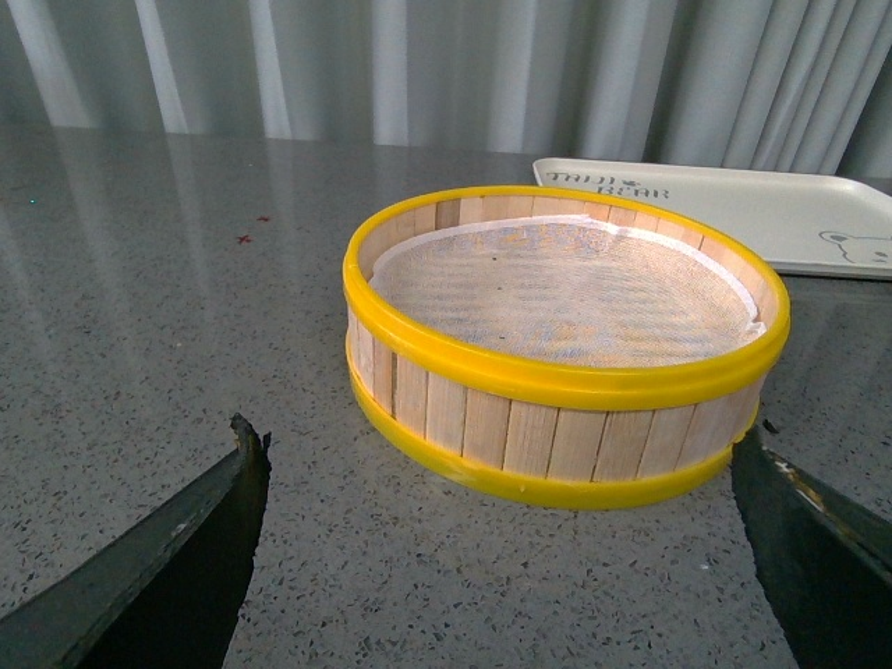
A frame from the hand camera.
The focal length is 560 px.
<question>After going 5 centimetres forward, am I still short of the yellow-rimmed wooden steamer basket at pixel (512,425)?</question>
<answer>yes</answer>
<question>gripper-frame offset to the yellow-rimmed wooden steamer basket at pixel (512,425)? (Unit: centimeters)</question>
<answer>Move the gripper 1.7 centimetres to the right, 6.3 centimetres down and 9.0 centimetres forward.</answer>
